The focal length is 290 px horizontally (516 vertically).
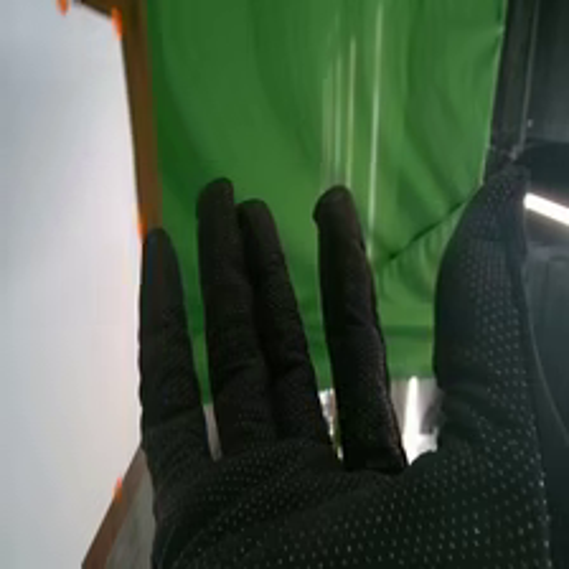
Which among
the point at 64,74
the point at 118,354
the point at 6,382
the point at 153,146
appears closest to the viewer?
the point at 6,382

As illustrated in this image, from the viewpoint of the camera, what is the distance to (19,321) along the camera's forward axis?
0.722ft

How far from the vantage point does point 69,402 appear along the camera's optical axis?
10.50 inches

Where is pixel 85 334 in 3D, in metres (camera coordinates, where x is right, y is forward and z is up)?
(-0.204, 0.287, -0.029)

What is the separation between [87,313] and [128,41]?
0.689ft

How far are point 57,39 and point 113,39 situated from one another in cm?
8.9

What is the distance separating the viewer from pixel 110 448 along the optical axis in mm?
322

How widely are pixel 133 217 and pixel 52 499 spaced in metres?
0.201

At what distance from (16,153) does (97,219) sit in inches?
3.57

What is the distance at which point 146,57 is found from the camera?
41.4cm

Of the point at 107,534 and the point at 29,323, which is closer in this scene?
the point at 29,323

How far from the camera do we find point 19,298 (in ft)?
0.722

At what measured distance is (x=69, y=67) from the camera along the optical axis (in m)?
0.272

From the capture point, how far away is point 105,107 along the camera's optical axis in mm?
323

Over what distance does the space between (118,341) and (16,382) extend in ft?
0.403

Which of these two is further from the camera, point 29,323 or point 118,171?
point 118,171

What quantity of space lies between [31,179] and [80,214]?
0.169ft

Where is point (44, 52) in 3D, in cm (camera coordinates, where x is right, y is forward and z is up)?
(-21.0, 24.6, 11.2)

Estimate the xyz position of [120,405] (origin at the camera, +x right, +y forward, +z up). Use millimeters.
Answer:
(-200, 342, -83)

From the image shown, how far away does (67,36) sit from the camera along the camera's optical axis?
271 mm

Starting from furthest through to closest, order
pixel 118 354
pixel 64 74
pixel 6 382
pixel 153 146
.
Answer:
pixel 153 146 → pixel 118 354 → pixel 64 74 → pixel 6 382

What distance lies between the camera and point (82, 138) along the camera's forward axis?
28.8 cm

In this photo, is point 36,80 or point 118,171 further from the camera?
point 118,171
